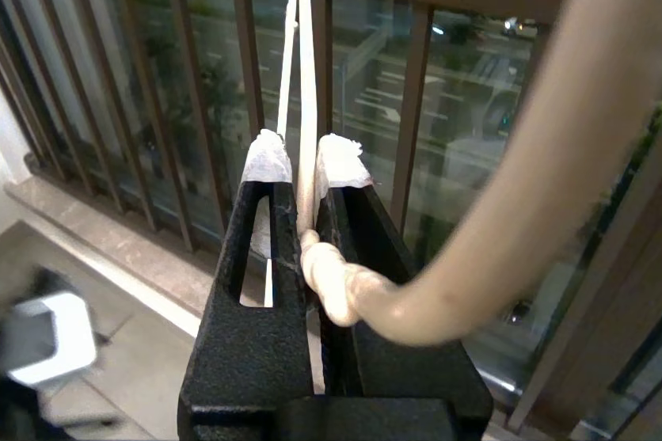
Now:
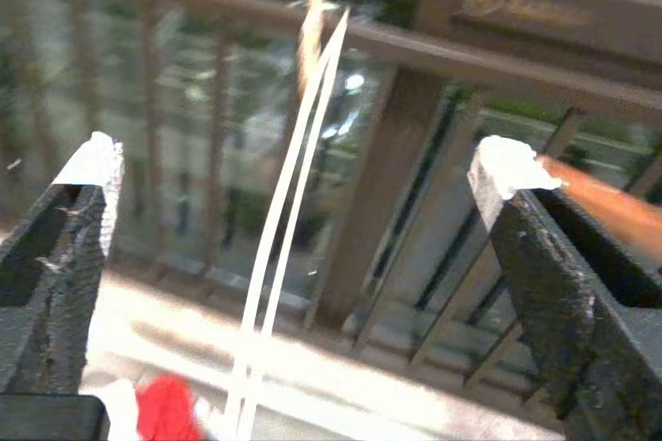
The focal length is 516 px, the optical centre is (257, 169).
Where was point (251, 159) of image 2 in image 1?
[453, 188]
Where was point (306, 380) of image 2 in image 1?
out of view
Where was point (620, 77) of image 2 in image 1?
out of view
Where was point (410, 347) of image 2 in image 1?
out of view
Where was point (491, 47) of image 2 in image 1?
out of view
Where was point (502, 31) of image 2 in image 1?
out of view
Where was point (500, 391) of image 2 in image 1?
out of view
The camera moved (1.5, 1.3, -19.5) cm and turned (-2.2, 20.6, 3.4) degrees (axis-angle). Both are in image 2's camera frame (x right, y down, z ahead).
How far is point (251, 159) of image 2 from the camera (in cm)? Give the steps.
Match in image 1: (453, 188)
Lens distortion: small
Corrected for the turn = (453, 188) rotated by (2.2, -20.6, -3.4) degrees = (259, 162)
Disparity in x = 259 − 251 = 8 px, too small to triangulate
Depth ≈ 99.4 cm
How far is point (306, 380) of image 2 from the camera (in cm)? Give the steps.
Match in image 1: out of view, so can't triangulate
Depth ≈ 120.4 cm
